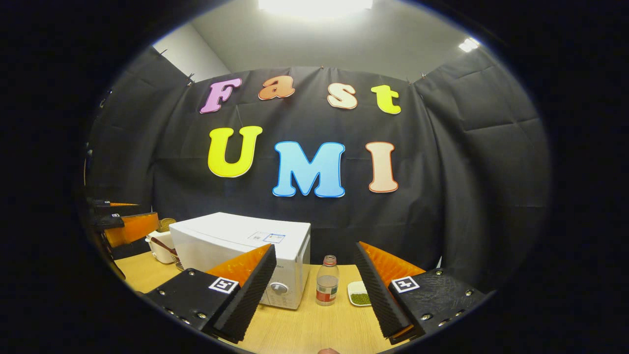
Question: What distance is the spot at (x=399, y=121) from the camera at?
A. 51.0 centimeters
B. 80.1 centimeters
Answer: B.

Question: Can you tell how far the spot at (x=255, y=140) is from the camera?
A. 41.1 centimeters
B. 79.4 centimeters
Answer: B.

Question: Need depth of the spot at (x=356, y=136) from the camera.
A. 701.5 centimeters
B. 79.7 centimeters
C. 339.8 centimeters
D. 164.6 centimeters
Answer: B.

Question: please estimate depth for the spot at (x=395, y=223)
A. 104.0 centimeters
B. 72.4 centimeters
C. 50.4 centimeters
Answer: B.

